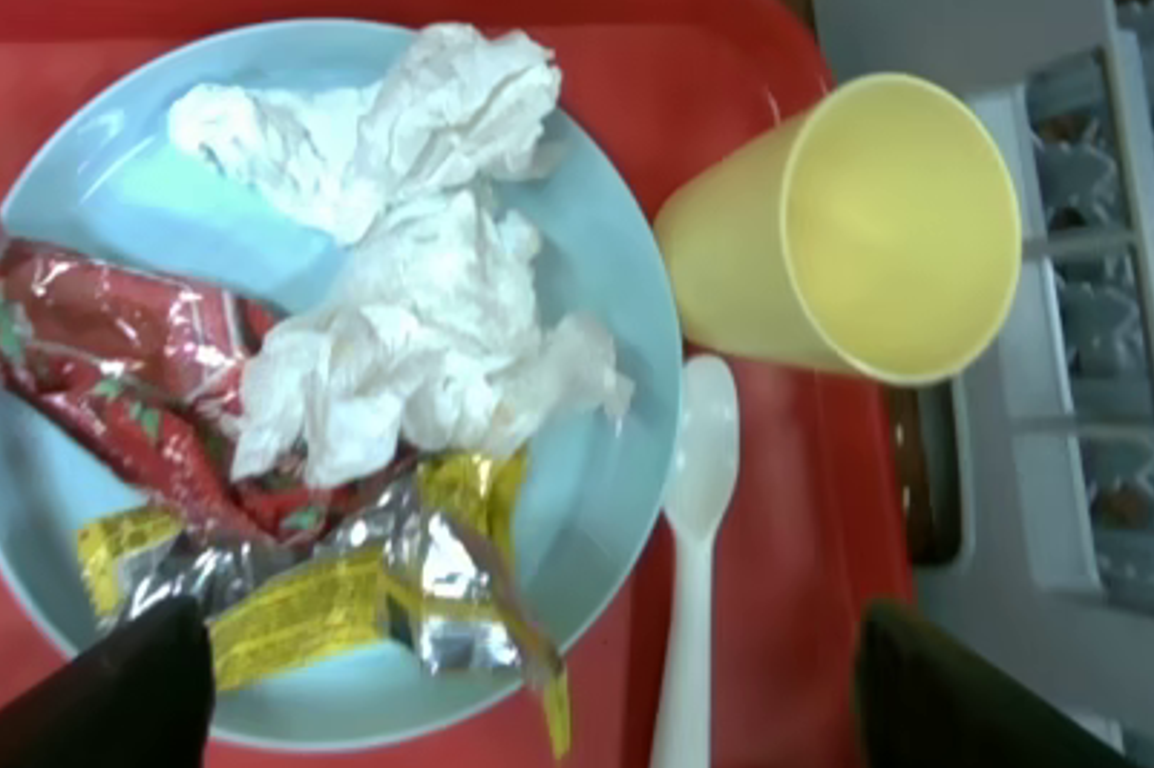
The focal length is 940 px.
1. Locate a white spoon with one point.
column 694, row 570
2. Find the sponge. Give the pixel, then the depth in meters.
This image doesn't seem to have a sponge in it.
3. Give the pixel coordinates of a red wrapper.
column 107, row 355
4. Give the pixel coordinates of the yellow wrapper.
column 338, row 596
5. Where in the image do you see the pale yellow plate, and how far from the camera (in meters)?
I can't spot any pale yellow plate.
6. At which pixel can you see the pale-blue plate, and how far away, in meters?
column 122, row 168, 0.226 m
